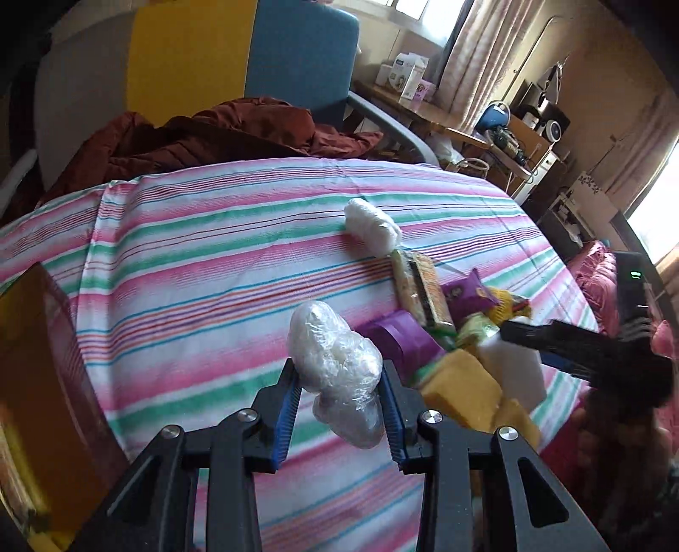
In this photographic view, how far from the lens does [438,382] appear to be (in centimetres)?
18.1

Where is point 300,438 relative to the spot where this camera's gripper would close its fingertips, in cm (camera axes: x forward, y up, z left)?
(3.0, -6.3, 2.6)

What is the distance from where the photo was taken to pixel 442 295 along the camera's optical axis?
257 millimetres

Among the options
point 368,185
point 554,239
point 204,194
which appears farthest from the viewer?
point 554,239

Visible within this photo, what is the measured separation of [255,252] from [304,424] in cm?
16.1

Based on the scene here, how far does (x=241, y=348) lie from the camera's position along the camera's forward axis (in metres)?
0.18

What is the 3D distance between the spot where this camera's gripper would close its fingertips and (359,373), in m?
0.03

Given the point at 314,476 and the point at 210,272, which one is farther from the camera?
the point at 210,272

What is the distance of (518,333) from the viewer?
17.3 cm

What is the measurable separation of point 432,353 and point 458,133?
38.60 inches

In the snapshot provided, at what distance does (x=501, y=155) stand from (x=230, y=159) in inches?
64.91

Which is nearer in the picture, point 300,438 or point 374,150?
point 300,438

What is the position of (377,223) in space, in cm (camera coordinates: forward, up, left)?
(26.5, 7.7, -4.2)

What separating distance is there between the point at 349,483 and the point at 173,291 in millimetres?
204

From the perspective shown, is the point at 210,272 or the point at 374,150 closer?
the point at 210,272

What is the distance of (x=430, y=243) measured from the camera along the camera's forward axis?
331 mm

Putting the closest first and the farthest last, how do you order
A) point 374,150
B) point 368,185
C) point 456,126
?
1. point 368,185
2. point 374,150
3. point 456,126

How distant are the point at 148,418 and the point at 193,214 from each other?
208 millimetres

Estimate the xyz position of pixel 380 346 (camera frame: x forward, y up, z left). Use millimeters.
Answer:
(204, -39, -34)

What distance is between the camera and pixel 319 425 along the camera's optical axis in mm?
170

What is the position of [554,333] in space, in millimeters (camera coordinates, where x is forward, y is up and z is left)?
(130, -25, -147)

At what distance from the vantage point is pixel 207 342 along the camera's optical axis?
179 millimetres

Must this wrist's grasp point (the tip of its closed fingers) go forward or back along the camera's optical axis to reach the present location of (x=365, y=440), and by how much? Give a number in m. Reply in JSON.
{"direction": "back", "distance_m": 0.026}

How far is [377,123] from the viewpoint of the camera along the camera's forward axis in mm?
675

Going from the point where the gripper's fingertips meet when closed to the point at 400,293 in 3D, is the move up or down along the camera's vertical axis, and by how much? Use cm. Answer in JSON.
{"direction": "up", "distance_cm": 3.9}

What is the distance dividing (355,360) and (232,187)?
27.3 cm

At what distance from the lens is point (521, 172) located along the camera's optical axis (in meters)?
1.23
